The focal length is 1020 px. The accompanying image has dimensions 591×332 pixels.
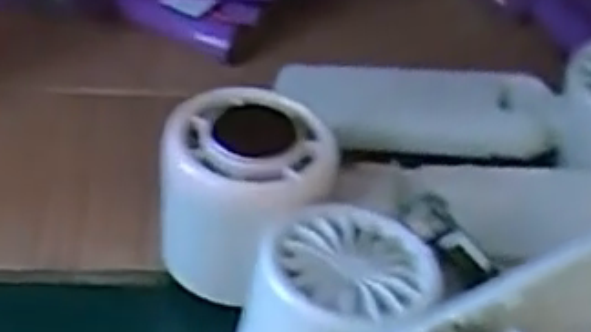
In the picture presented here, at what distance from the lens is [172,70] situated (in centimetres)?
44.5

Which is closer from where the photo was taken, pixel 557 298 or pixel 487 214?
pixel 557 298

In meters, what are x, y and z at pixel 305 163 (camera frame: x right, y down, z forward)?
(0.003, -0.001, 0.328)

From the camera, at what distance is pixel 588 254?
11.43 inches

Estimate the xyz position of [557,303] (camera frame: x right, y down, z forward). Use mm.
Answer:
(74, 39, 292)

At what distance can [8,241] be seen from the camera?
0.357m

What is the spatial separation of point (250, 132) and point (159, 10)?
149 mm

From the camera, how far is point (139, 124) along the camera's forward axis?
41.3cm

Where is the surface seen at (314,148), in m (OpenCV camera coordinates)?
(0.006, -0.006, 0.332)

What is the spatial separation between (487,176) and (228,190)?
4.18 inches

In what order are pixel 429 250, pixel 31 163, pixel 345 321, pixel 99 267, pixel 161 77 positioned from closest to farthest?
pixel 345 321, pixel 429 250, pixel 99 267, pixel 31 163, pixel 161 77

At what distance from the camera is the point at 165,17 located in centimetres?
45.9

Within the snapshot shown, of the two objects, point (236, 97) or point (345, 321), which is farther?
point (236, 97)

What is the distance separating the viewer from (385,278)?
0.992 ft

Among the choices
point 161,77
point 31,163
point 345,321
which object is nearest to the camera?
point 345,321

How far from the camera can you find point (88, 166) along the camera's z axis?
39.5 centimetres

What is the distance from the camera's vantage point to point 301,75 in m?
0.415

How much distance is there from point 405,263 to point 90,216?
129 millimetres

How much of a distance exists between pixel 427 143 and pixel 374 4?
0.119 metres

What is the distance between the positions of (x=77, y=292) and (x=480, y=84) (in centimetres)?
17.2

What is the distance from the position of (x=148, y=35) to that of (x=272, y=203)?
0.173 m

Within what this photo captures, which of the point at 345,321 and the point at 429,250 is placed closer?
the point at 345,321

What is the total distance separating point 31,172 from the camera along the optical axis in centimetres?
39.6
